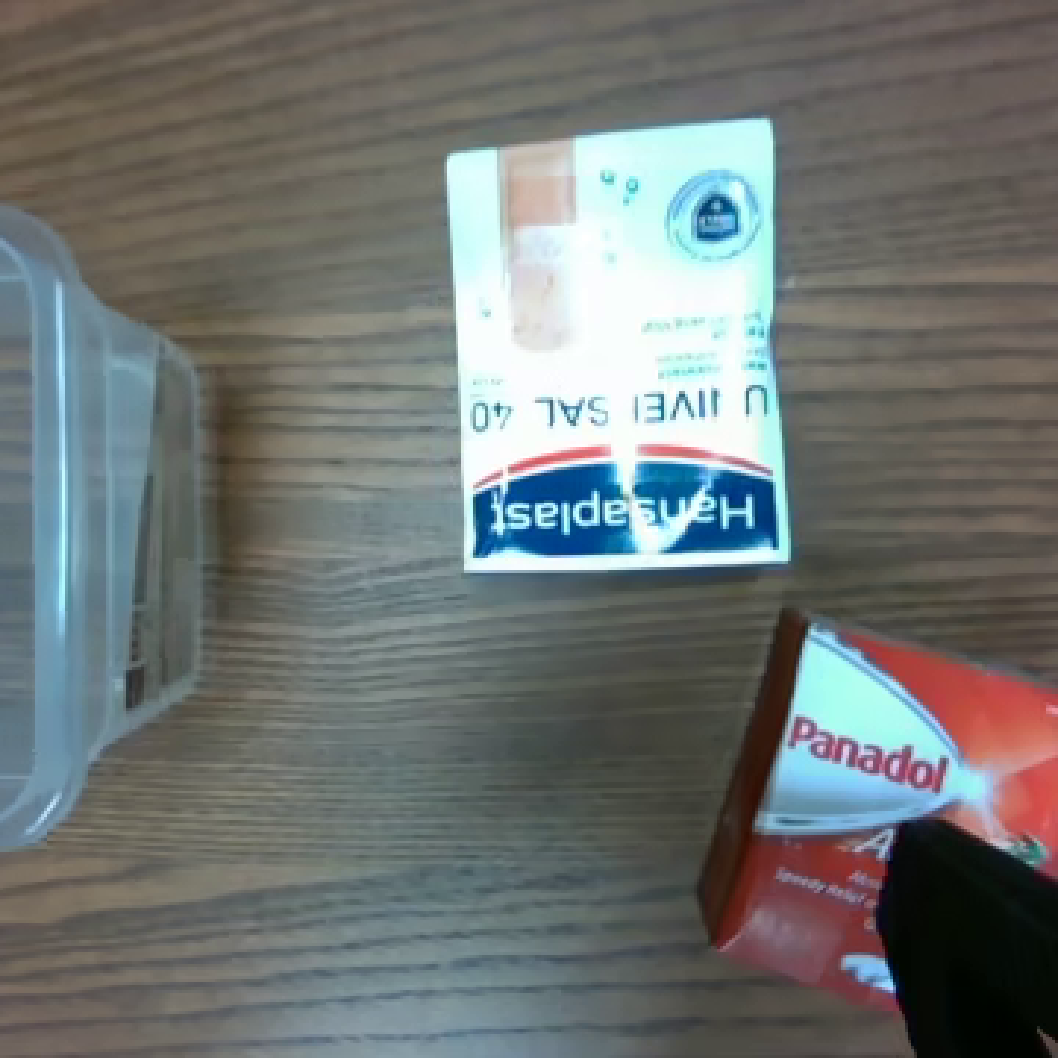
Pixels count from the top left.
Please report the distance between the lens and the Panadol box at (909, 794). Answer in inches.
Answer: About 9.0 inches from the camera.
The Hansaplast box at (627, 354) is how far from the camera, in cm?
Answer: Around 23.1 centimetres.
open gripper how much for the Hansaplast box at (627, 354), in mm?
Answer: 74 millimetres wide.
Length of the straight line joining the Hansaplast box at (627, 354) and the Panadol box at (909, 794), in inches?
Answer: That's roughly 5.0 inches.
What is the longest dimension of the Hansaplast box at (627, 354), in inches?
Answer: Estimated 4.2 inches.
